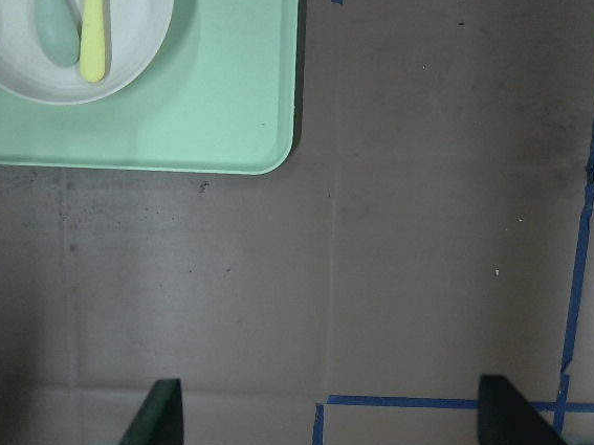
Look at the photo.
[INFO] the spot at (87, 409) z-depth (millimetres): 480
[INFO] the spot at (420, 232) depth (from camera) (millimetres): 449
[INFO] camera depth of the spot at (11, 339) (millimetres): 467
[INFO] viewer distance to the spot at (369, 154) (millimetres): 436
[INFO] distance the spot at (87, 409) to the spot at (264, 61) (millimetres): 377
